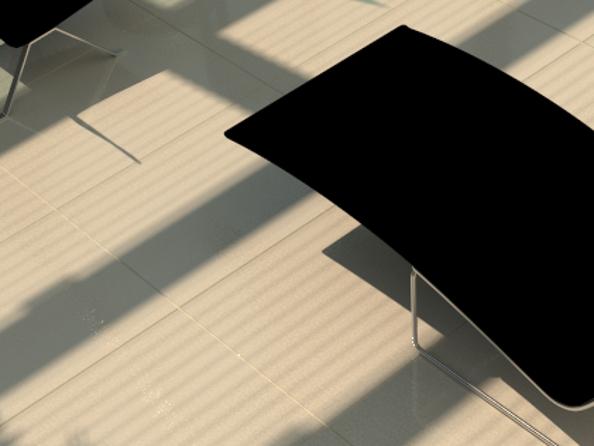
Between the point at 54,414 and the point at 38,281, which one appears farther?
the point at 38,281

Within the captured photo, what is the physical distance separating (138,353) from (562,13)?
2.64m

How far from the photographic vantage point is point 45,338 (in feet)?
15.0

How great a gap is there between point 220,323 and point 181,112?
1327 millimetres

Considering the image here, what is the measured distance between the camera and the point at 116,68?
5.86m

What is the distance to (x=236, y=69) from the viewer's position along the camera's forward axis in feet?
18.9

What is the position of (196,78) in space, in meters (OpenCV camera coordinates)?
(-0.45, -0.62, 5.74)

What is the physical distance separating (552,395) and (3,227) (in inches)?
94.7

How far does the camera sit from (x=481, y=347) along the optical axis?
4344mm

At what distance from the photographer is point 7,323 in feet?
15.3

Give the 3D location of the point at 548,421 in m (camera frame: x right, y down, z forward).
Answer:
(0.84, 0.65, 4.06)

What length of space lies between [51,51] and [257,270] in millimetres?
1863

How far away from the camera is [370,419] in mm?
4135

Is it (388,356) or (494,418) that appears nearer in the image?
(494,418)

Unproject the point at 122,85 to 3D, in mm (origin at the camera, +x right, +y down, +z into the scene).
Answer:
(-781, -592, 5753)

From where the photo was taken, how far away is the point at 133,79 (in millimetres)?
5780

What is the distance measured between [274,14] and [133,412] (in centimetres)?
246

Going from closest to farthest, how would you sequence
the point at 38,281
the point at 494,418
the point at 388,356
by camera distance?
the point at 494,418, the point at 388,356, the point at 38,281

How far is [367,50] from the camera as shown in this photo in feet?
16.3

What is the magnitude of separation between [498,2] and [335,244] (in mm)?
1758

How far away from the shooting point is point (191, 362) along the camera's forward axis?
442 cm

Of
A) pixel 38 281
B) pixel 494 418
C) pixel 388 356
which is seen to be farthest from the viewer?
pixel 38 281
